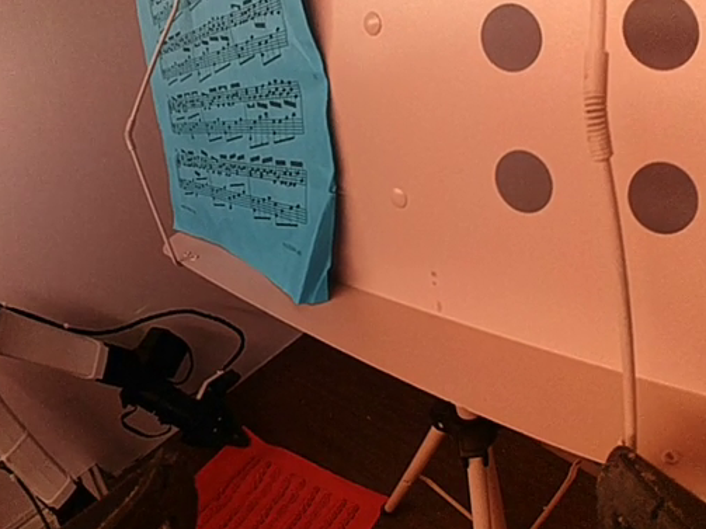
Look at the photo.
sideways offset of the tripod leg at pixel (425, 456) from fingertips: right: 3.1 centimeters
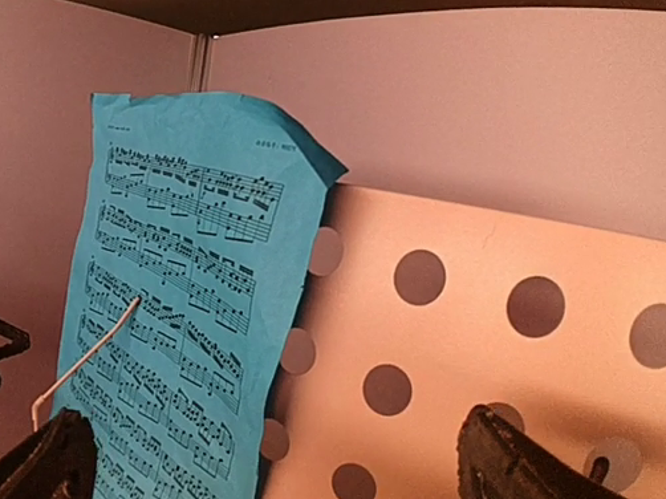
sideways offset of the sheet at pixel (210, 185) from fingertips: left: 2.9 centimeters
